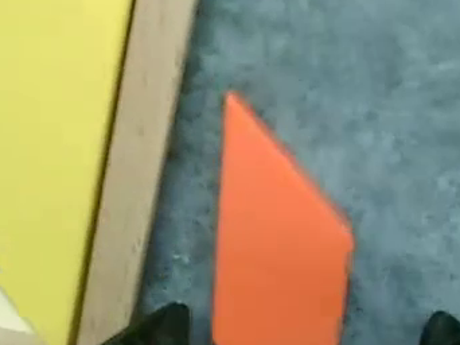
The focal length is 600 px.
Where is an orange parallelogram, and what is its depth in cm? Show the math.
Position in the image: (280, 276)
Edges: (216, 265), (350, 273)
Size in pixels = √((350 - 216)² + (273 - 265)²) = 134 px
Real size ≈ 2.5 cm
Depth = focal length · real size / size in pixels = 600 · 2.5 / 134 = 11.2 cm
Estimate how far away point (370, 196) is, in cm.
11.5
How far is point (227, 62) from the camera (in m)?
0.11
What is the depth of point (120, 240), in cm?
11.2
